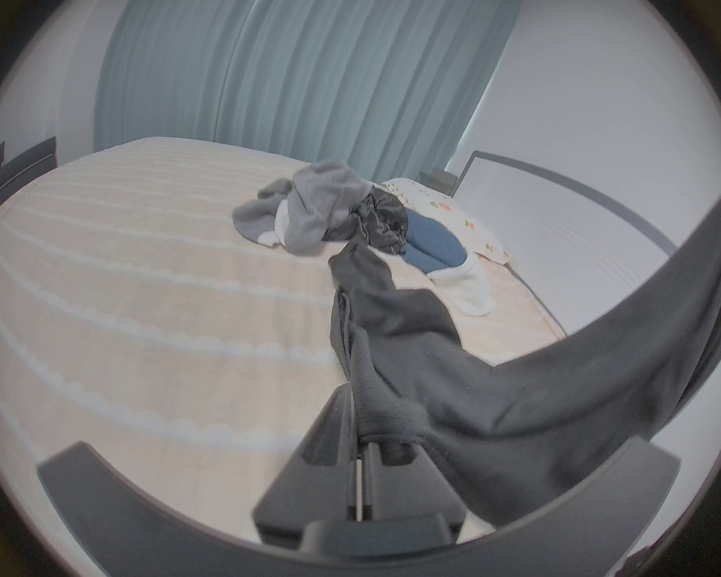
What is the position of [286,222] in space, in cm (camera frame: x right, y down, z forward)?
(-11.5, -10.2, 29.0)

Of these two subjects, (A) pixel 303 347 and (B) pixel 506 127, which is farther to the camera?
(B) pixel 506 127

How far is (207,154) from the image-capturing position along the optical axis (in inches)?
22.16

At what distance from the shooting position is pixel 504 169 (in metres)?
0.762

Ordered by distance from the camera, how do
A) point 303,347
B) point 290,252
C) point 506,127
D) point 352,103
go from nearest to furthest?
point 303,347
point 290,252
point 506,127
point 352,103

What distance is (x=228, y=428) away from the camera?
0.363 feet

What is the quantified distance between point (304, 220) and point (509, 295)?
1.970ft

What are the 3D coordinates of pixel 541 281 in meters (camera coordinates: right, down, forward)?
(0.632, -0.020, 0.554)

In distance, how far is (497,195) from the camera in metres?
0.791

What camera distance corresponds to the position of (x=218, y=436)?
10.3 centimetres

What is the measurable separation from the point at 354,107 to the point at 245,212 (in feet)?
4.253

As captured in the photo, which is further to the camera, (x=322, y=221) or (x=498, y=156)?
(x=498, y=156)

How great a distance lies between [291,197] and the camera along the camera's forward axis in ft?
0.959

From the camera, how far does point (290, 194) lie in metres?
0.300

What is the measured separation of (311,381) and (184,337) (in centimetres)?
12.4

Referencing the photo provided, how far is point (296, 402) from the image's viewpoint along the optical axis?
0.146 m

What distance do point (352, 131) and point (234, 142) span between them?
0.843 metres

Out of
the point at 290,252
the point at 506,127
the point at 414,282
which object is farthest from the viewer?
the point at 506,127

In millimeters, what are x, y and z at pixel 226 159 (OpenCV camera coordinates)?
(-492, -472, 566)

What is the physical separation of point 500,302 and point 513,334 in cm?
12.3

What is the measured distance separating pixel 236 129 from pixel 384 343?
1.663m

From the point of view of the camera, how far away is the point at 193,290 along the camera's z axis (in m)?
0.176

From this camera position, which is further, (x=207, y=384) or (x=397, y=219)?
(x=397, y=219)
